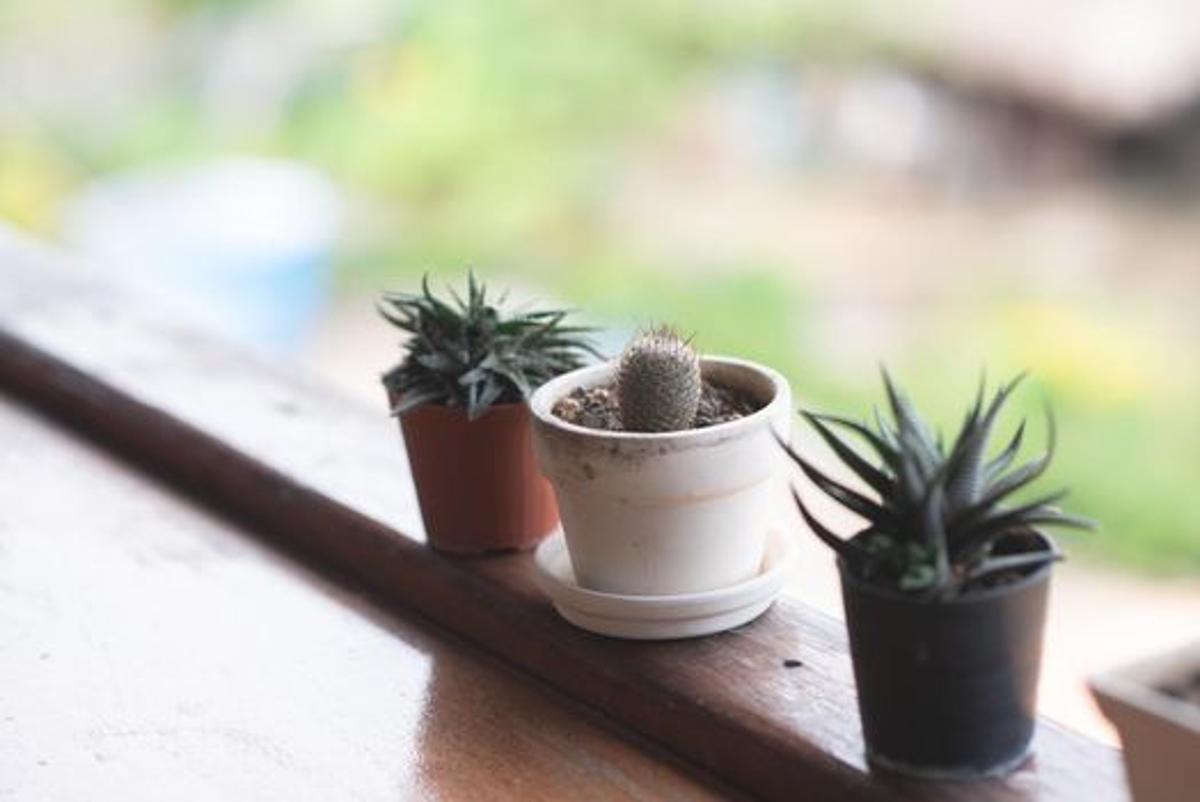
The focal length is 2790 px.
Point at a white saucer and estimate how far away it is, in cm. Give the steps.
Position in the image: (662, 606)
Opposite edges: (550, 599), (777, 594)
Size in pixels = sqrt((777 - 550)^2 + (599 - 594)^2) = 227 px
True size: about 7.6 cm
Distance from the camera = focal length * true size / size in pixels = 2790 * 7.6 / 227 = 93.4 cm
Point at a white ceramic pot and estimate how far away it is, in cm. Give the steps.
Position in the image: (667, 489)
Opposite edges: (559, 505), (784, 470)
Size in pixels = sqrt((784 - 559)^2 + (505 - 470)^2) = 228 px
True size: about 7.4 cm
Distance from the camera = focal length * true size / size in pixels = 2790 * 7.4 / 228 = 90.6 cm
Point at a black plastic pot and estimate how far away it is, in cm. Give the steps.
Position in the image: (946, 677)
Opposite edges: (859, 700), (1040, 649)
Size in pixels = sqrt((1040 - 859)^2 + (700 - 649)^2) = 188 px
True size: about 5.6 cm
Distance from the camera = focal length * true size / size in pixels = 2790 * 5.6 / 188 = 83.1 cm
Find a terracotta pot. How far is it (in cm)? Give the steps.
Position in the image: (477, 480)
Opposite edges: (422, 406), (530, 546)
Size in pixels = sqrt((530 - 422)^2 + (546 - 406)^2) = 177 px
True size: about 6.3 cm
Distance from the camera = focal length * true size / size in pixels = 2790 * 6.3 / 177 = 99.3 cm
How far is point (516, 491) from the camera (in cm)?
99.5
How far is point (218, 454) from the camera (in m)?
1.120
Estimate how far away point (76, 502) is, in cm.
112.1
